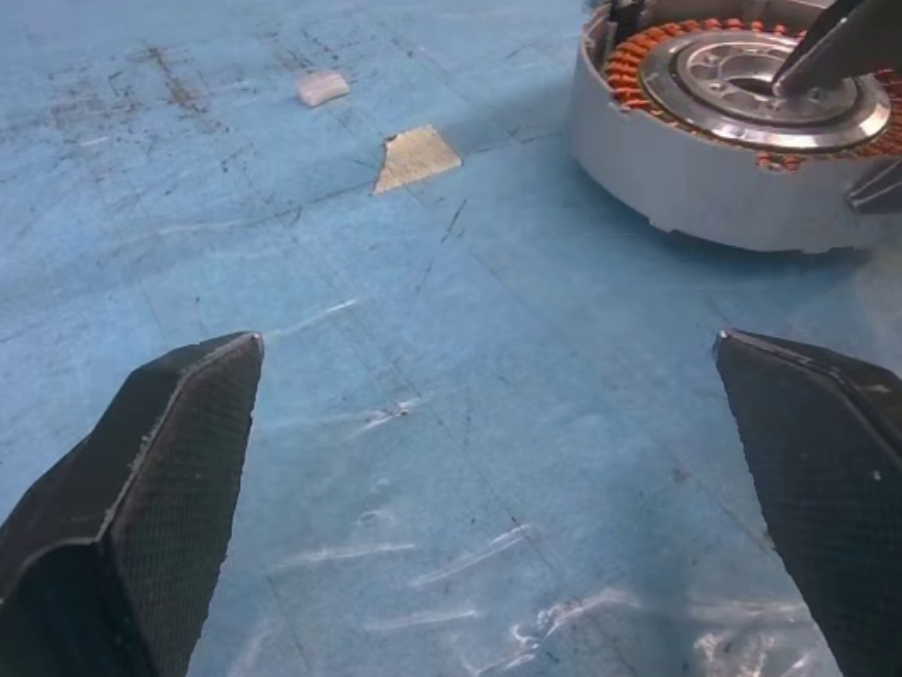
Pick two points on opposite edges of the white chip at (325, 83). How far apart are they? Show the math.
Real span ≈ 1.6 cm
Edges: (299, 95), (342, 77)
Apparent span = √((342 − 299)² + (95 − 77)²) = 47 px
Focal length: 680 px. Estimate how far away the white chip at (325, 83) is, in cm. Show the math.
Distance from the camera = focal length × real span / apparent span = 680 × 1.6 / 47 = 23.1 cm
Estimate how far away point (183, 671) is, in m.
0.073
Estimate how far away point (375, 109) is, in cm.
21.6
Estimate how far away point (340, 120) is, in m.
0.213
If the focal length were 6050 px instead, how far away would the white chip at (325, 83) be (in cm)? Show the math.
Distance from the camera = focal length × real span / apparent span = 6050 × 1.6 / 47 = 206.0 cm
